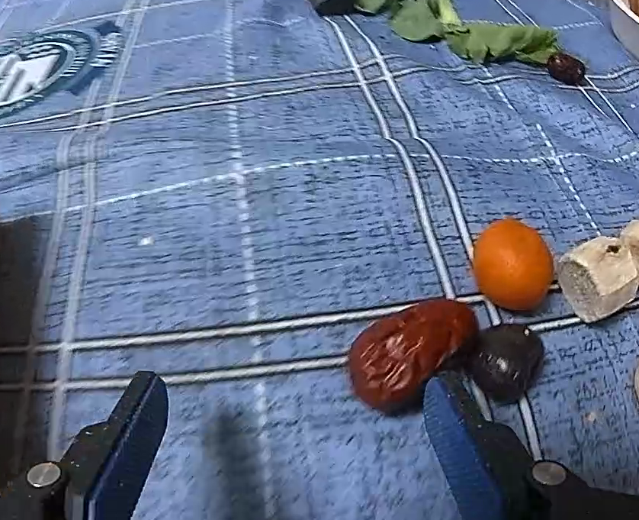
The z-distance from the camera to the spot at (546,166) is 21.3 centimeters.
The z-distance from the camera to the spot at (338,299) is 16.6 centimeters.
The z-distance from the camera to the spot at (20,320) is 15.6 centimeters.
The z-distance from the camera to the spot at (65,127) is 22.7 centimeters.
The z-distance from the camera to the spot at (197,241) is 18.0 centimeters.
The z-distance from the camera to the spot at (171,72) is 25.6 centimeters.
